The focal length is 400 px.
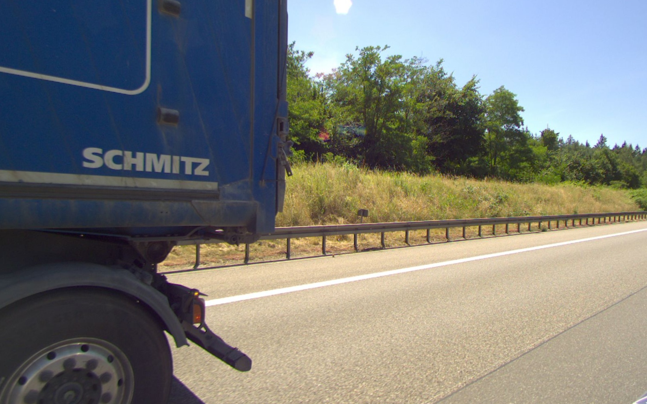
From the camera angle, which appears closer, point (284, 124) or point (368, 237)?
point (368, 237)

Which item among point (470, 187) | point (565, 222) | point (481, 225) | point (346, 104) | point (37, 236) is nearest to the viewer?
point (37, 236)

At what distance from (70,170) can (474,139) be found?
174 feet

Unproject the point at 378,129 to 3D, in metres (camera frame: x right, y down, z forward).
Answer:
(4.39, -5.48, 31.71)

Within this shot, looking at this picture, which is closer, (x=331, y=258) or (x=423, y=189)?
(x=331, y=258)

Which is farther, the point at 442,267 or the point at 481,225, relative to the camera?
the point at 481,225

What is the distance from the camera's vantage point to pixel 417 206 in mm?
18645

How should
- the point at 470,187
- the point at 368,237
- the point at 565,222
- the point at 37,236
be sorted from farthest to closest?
1. the point at 565,222
2. the point at 470,187
3. the point at 368,237
4. the point at 37,236

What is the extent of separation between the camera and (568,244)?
14.3m

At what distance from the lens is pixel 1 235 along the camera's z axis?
2.18 meters

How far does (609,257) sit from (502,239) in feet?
18.6

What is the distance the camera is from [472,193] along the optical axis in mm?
23589

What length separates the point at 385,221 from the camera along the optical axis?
1666 centimetres

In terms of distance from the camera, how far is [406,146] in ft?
99.0

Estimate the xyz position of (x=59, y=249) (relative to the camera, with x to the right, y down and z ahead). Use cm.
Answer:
(-155, 27, 237)

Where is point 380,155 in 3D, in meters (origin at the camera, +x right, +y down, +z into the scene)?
(4.79, -3.71, 33.73)

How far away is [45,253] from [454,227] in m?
18.3

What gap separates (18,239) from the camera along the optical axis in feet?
7.46

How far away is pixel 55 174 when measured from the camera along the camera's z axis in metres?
1.87

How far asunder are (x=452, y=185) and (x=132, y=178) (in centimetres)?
2301

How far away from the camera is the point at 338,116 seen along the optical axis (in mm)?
3074

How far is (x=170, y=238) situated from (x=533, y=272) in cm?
821

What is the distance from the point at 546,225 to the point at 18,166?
82.9 ft
